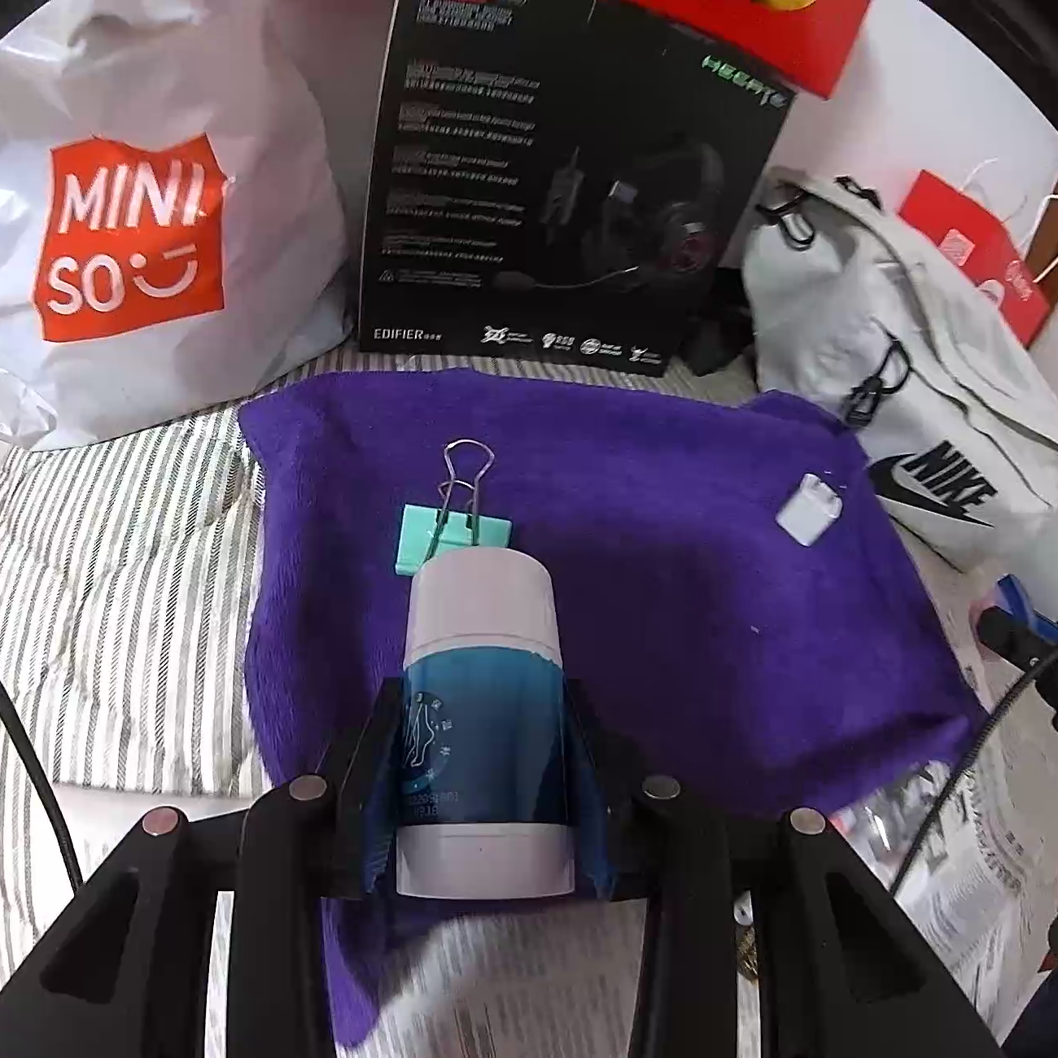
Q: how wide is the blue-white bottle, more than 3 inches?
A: no
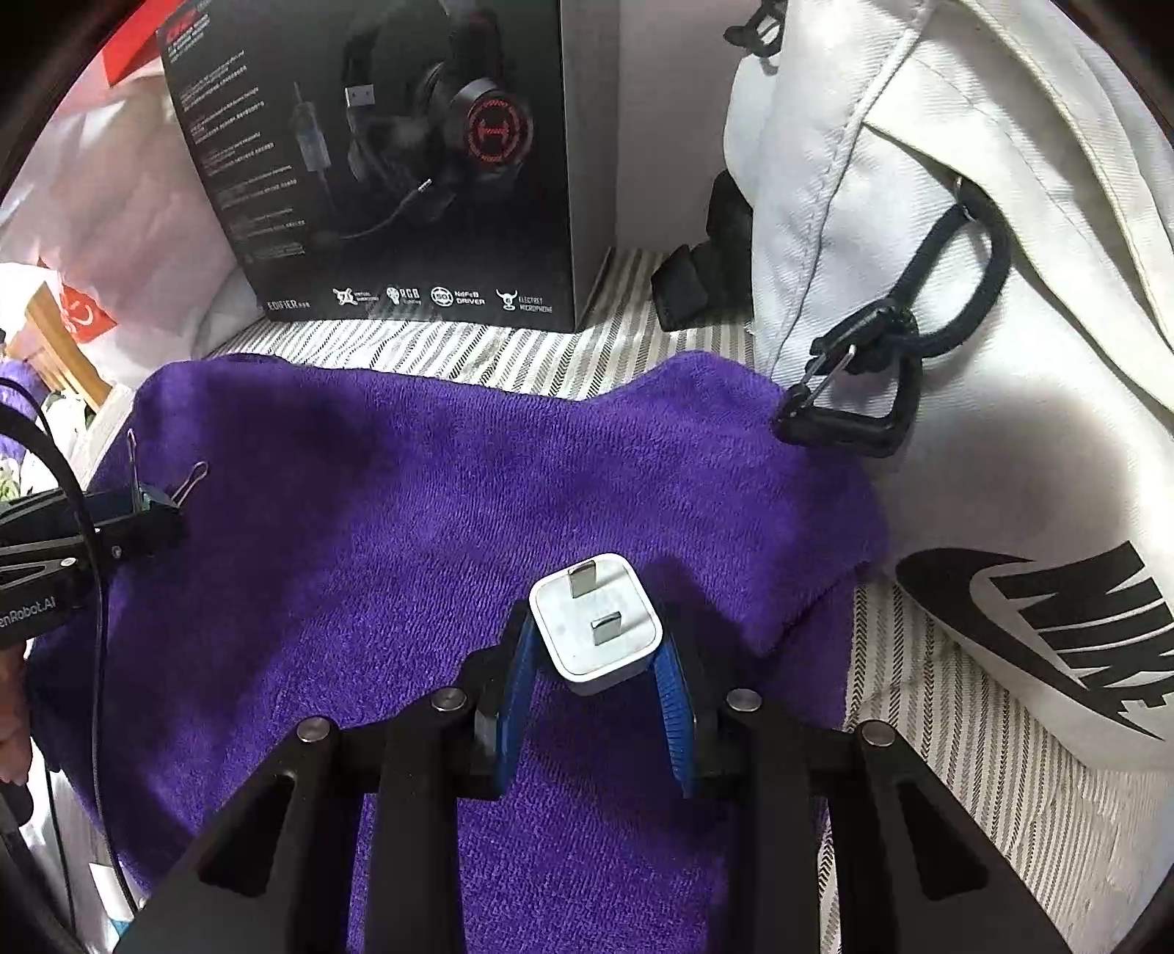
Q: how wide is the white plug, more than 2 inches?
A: no
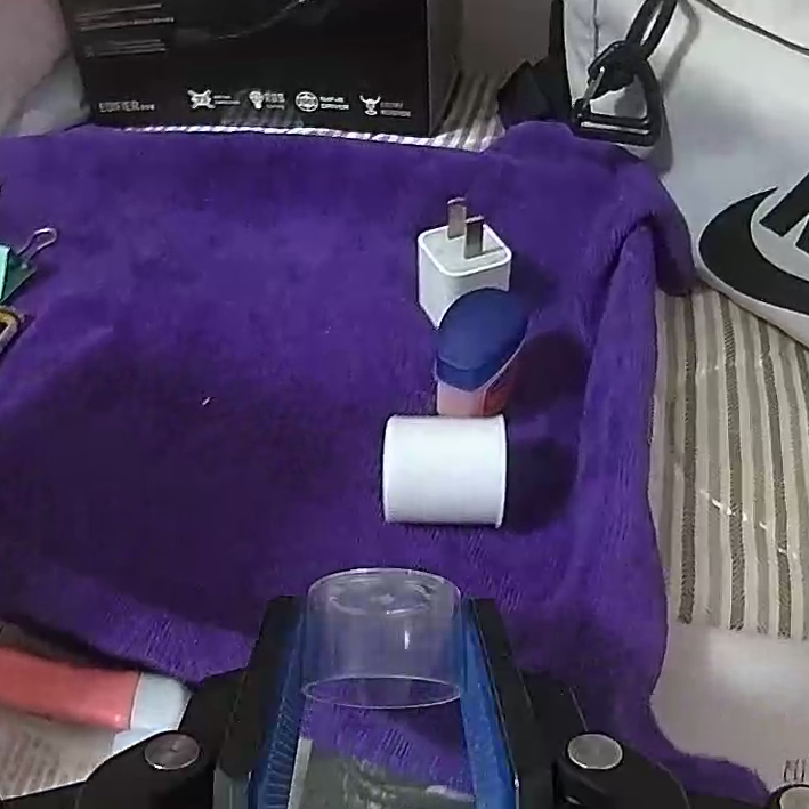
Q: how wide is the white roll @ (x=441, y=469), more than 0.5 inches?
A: yes
